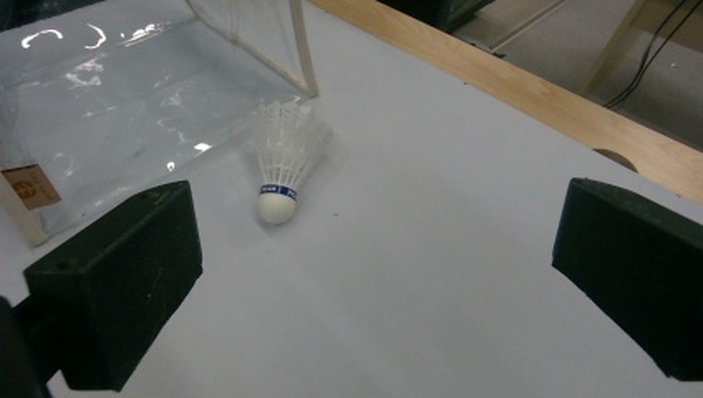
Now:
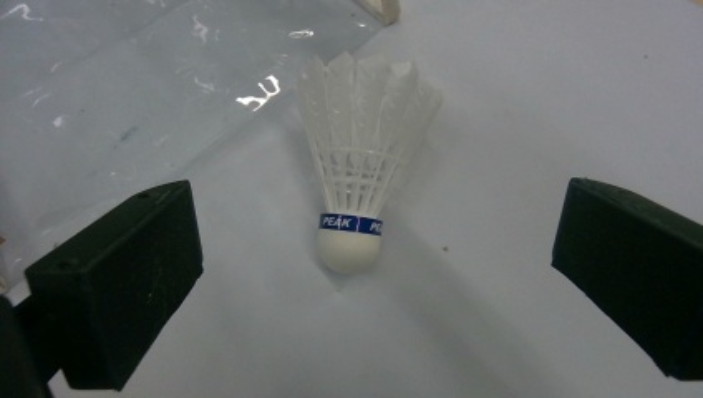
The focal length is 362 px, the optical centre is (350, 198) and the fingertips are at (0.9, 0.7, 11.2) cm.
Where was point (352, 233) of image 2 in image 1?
[277, 194]
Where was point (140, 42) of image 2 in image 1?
[148, 101]
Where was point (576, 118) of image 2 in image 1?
[419, 149]
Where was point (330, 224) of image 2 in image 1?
[265, 190]
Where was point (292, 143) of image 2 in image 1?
[247, 159]
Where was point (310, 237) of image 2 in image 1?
[254, 208]
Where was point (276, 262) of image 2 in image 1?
[231, 222]
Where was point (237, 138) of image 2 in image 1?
[211, 156]
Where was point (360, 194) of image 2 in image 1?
[283, 174]
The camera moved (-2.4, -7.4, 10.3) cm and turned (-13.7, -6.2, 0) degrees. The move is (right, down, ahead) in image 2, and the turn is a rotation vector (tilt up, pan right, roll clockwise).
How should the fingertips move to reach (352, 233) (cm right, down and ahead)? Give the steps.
Same point in image 1: (277, 194)
Lens distortion: small
Corrected for the turn = (277, 194) rotated by (13.7, 6.2, 0) degrees = (316, 106)
Disparity in y = 106 - 233 = -127 px
Pixels from centre = 106 - 198 = -92 px
Depth = (focal length * move down - pixels from centre * move ahead) / disparity = (362 * (-7.4) - (-92) * 10.3) / (-127) = (-2678.8 - (-947.6)) / (-127) = -1731.2 / (-127) = 13.6 cm
Right of the camera = (x - centre x) * depth / focal length = (352 - 350) * 13.6 / 362 = 0.1 cm
Down from the camera = (y - centre y) * depth / focal length = (233 - 198) * 13.6 / 362 = 1.3 cm
From the fingertips = (right, down, depth) - fingertips = (0.1, 1.3, 13.6) - (0.9, 0.7, 11.2) = (-0.8, 0.6, 2.4) cm
Is that point where the fingertips would close? no
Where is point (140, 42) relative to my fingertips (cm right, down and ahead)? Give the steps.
Same point in image 1: (148, 101)
Lens distortion: small
Corrected for the turn = (148, 101) rotated by (13.7, 6.2, 0) degrees = (180, 8)
Disparity in x = 180 - 140 = 40 px
Pixels from centre = 180 - 350 = -170 px
Depth = (focal length * move right - pixels from centre * move ahead) / disparity = (362 * (-2.4) - (-170) * 10.3) / 40 = (-868.8 - (-1751)) / 40 = 882.2 / 40 = 22.1 cm
Right of the camera: about -13.1 cm
Down from the camera: about -9.6 cm
From the fingertips = (right, down, depth) - fingertips = (-13.1, -9.6, 22.1) - (0.9, 0.7, 11.2) = (-14.0, -10.3, 10.9) cm
Is that point where the fingertips would close? no
